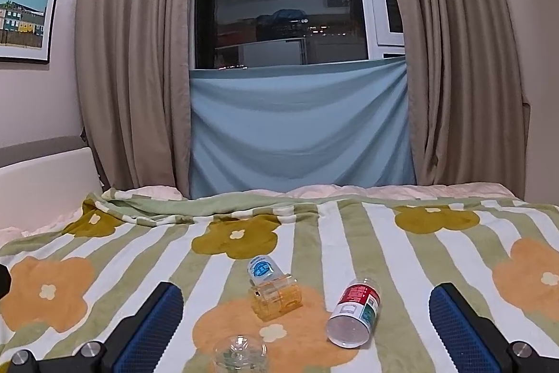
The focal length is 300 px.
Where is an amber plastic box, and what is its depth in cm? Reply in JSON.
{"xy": [278, 297], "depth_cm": 48.5}
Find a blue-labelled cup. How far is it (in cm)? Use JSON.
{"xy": [263, 268], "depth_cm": 54.8}
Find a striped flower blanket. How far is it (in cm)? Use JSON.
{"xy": [447, 254], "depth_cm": 59.1}
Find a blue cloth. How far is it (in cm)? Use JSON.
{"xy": [299, 125], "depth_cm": 131.4}
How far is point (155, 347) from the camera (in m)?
0.081
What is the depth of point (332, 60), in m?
1.315
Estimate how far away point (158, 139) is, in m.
1.123
